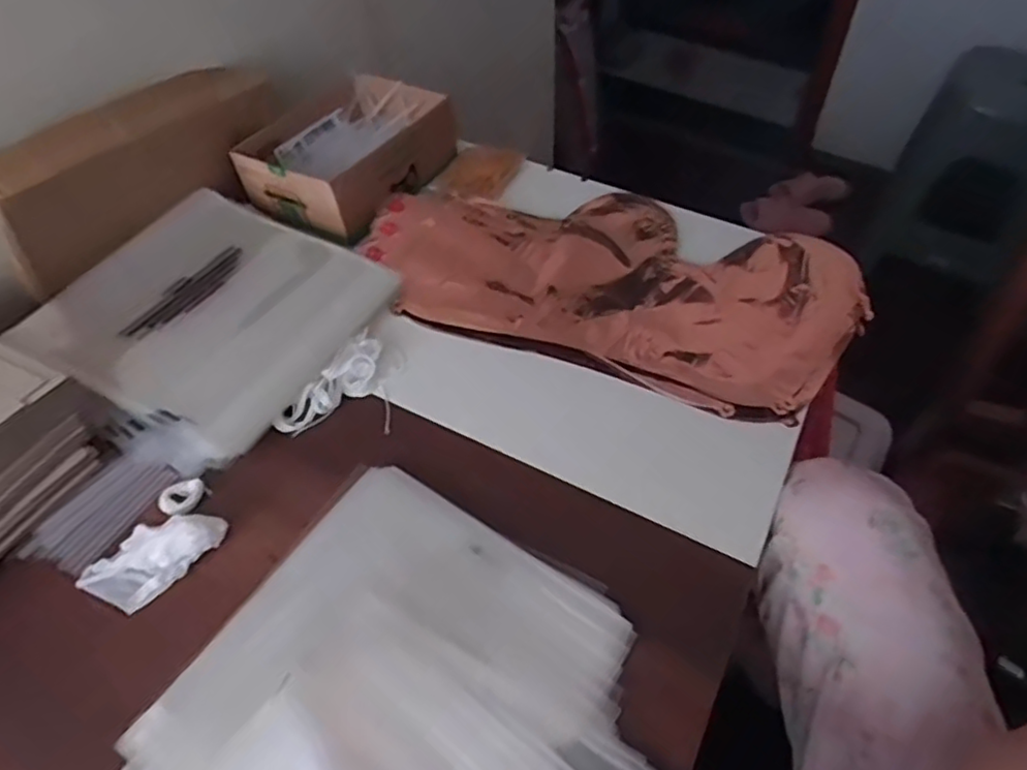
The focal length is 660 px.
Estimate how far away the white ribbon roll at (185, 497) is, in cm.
44.9
